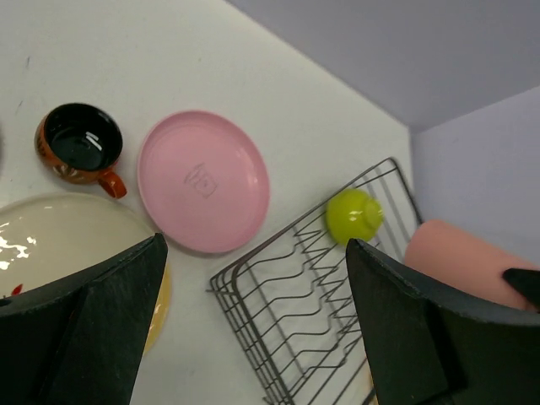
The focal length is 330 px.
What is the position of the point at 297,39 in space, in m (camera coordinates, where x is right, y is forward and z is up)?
(0.055, 0.635, 0.320)

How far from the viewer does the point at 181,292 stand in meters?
0.419

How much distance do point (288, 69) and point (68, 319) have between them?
0.631 m

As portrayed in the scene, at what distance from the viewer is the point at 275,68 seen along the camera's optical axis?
612mm

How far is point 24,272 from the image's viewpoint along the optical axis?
0.321m

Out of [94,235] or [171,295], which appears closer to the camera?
[94,235]

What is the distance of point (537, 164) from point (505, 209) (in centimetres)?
10.7

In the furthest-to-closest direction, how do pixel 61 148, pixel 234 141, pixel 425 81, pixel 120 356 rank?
pixel 425 81, pixel 234 141, pixel 61 148, pixel 120 356

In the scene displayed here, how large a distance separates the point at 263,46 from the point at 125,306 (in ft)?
1.950

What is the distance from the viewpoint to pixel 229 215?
47.9 centimetres

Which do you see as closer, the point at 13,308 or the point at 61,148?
the point at 13,308

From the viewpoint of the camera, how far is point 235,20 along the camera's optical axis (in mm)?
576

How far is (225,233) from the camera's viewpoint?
0.467 meters

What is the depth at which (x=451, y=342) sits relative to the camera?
0.210 feet

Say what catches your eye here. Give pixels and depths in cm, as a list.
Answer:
- dark red-brown mug [81, 143]: 36.2 cm
- pink plate [202, 181]: 46.7 cm

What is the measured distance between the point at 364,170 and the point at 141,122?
1.557ft

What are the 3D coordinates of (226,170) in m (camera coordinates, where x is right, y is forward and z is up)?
(-0.063, 0.495, 0.052)

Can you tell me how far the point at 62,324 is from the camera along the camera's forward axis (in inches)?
3.00
